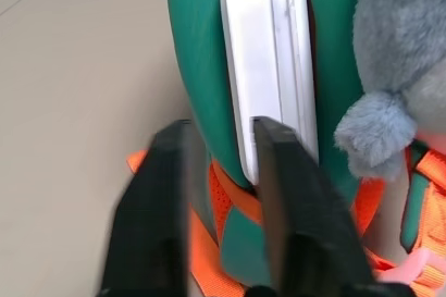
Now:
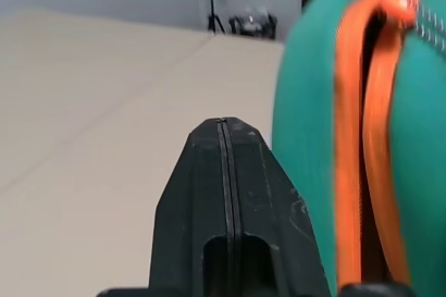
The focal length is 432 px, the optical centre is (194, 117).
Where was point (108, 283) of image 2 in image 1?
[57, 150]
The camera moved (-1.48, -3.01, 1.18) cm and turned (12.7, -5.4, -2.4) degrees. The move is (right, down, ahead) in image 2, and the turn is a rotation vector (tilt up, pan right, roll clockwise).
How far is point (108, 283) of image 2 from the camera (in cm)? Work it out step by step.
Match in image 1: (57, 150)
Lens distortion: small
Without the rotation = (57, 150) rotated by (-12.7, 5.4, 2.4) degrees = (93, 242)
Disparity in y = 242 - 283 = -41 px
Pixels from centre = 242 - 117 = 125 px
Depth = (focal length × move down - pixels from centre × move ahead) / disparity = (432 × (-3.01) - 125 × 1.18) / (-41) = (-1300.32 - 147.5) / (-41) = -1447.82 / (-41) = 35.3 cm
